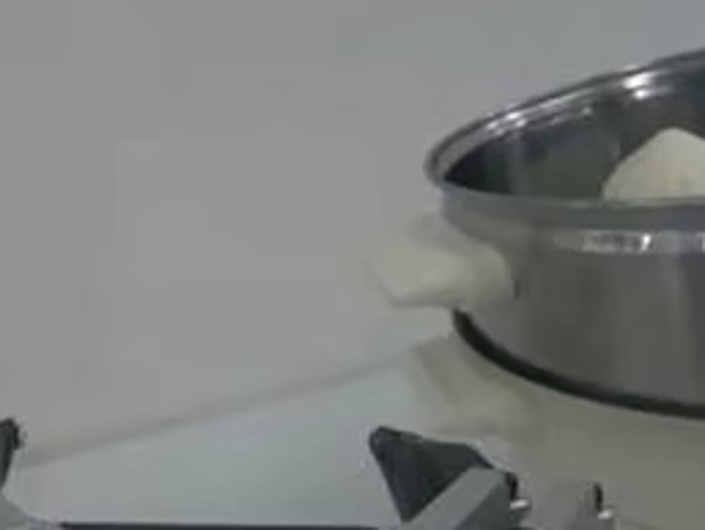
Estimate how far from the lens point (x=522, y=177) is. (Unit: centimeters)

49.3 cm

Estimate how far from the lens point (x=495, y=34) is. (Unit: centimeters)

69.4 cm

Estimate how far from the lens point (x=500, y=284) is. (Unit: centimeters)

36.4 cm

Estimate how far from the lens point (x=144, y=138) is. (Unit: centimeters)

66.9 cm

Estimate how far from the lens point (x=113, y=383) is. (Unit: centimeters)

71.1 cm

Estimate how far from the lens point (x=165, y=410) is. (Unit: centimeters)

72.2 cm

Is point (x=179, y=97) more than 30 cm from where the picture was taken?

yes

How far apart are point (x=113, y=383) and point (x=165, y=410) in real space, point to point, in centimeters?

4.8 cm

